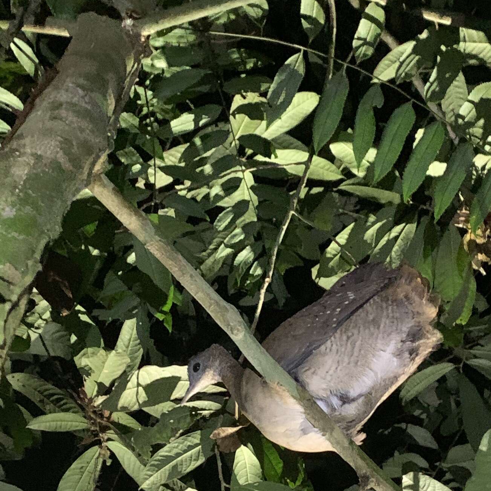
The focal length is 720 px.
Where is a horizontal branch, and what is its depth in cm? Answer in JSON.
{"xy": [277, 373], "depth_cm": 73.2}
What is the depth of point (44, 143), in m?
0.636
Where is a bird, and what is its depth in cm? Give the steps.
Location: (333, 355)
Endpoints: (181, 401), (435, 297)
Size in pixels = sqrt((435 - 181)**2 + (401 - 297)**2) = 274 px
Physical size ~ 34.8 cm
Depth = focal length * physical size / size in pixels = 720 * 34.8 / 274 = 91.4 cm
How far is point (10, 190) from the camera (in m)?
0.612
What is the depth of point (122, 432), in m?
1.096
